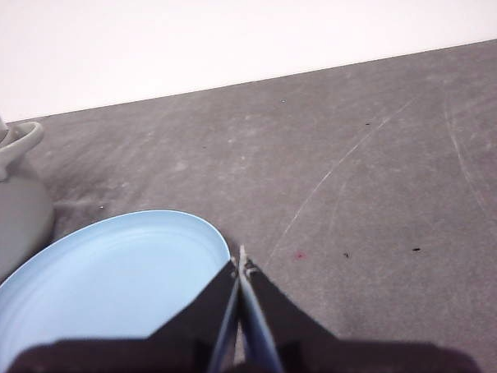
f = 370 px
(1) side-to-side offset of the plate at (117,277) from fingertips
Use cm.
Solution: Best guess: 10.7 cm left.
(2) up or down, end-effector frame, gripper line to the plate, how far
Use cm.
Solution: Jog 11.2 cm down.
